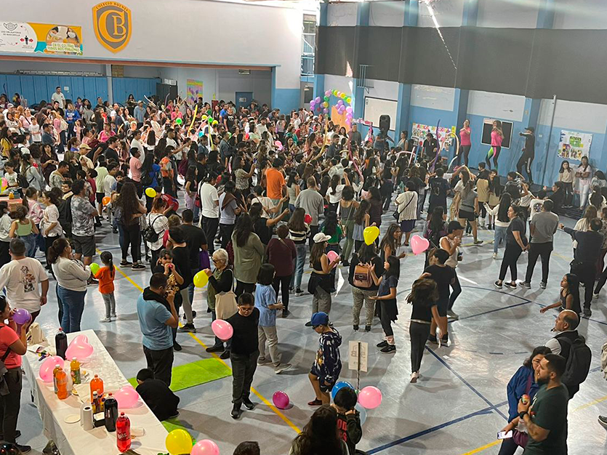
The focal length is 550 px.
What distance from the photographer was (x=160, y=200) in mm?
8116

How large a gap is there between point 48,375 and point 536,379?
428cm

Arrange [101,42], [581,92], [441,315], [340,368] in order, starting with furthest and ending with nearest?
1. [101,42]
2. [581,92]
3. [441,315]
4. [340,368]

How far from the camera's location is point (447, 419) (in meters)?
6.07

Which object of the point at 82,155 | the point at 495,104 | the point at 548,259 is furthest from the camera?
the point at 495,104

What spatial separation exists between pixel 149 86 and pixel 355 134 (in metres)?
16.4

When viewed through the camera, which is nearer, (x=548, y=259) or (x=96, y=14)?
(x=548, y=259)

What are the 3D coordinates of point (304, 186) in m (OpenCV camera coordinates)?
(0.03, -0.77, 10.44)

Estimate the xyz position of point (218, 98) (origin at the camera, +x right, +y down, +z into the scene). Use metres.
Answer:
(-4.13, -6.28, 27.16)

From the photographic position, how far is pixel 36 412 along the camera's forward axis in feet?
19.4

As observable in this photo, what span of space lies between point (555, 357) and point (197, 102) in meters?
19.0

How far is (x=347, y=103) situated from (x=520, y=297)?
1596 cm

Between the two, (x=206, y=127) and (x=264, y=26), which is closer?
(x=206, y=127)

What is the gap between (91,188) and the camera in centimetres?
1104

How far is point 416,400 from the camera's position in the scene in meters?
6.38

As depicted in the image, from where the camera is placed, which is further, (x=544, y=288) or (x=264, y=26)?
(x=264, y=26)

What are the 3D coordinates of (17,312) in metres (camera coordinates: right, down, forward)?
(-2.92, 0.87, 5.79)

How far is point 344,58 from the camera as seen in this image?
78.4ft

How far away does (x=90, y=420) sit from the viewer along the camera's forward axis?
4587 millimetres

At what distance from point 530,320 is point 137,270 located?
669 cm

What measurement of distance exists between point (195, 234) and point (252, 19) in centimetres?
1919

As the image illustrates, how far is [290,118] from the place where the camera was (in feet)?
72.0

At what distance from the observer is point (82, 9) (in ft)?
69.1
